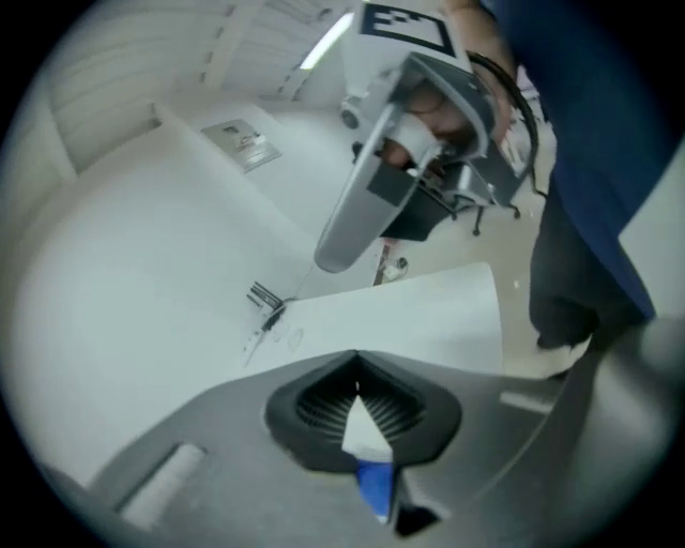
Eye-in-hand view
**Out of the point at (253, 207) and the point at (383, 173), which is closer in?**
the point at (383, 173)

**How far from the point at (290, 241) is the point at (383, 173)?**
49.8 inches

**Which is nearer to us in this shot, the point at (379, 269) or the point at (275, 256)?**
the point at (275, 256)

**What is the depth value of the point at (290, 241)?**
48.5 inches

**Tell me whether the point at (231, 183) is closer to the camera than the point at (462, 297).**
no

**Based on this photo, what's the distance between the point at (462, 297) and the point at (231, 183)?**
56.9 inches

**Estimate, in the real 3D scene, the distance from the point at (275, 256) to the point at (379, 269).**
39.7 inches

